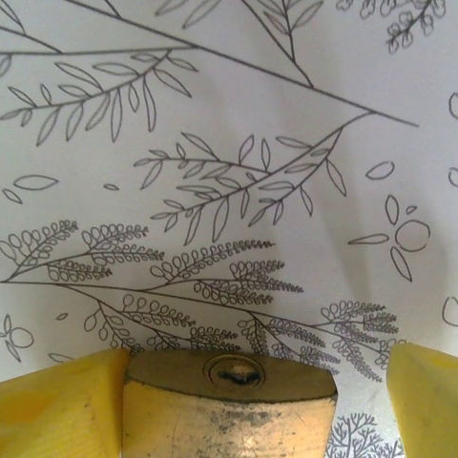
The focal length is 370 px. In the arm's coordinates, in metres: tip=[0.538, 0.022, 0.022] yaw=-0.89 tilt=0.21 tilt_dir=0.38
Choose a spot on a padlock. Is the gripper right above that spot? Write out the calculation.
Padlock: pixel (230, 396)
Spot straight below the gripper: (261, 365)
Error right in the picture ≈ -0.008 m
Error up in the picture ≈ 0.005 m, ignoring height (the point only appears below the landing spot because of the viewpoint)
Picture right, in the arm's axes = (cos(yaw), sin(yaw)) = (cos(-0.89), sin(-0.89)) = (0.629, -0.777)
Picture up, in the arm's axes = (-sin(yaw), cos(yaw)) = (0.777, 0.629)
Move = error right * picture right + error up * picture up = -0.008 * (0.629, -0.777) + 0.005 * (0.777, 0.629) = (-0.001, 0.009) m
New position = tip + move = (0.538, 0.022) + (-0.001, 0.009) = (0.537, 0.031) m
Length of the move = sqrt((-0.001)^2 + 0.009^2) = 0.009 m
Lined up (within 0.02 m)? 0.009 < 0.02, so yes
